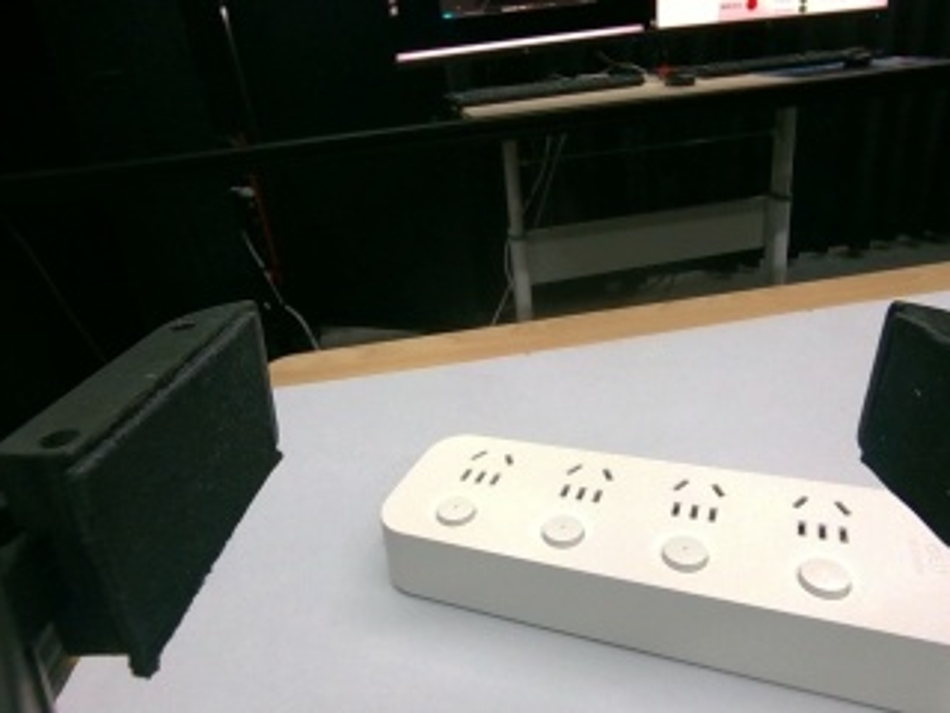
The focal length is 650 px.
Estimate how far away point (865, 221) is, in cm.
266.1
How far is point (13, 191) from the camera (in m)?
1.045
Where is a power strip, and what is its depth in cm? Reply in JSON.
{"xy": [779, 580], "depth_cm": 20.1}
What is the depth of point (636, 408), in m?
0.368
